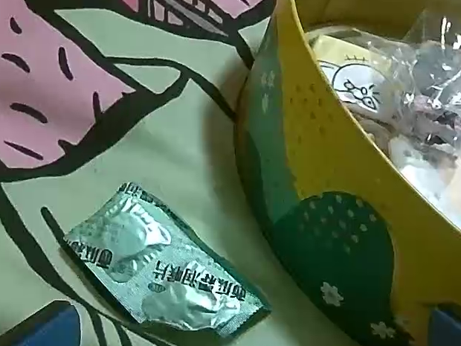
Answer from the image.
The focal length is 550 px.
Prompt: Looking at the picture, what's the actual width of the green foil packet?
1) 0.038 m
2) 0.027 m
Response: 1

Prompt: Do you think the patterned bedspread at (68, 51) or the green foil packet is closer to the camera?
1) the green foil packet
2) the patterned bedspread
Response: 1

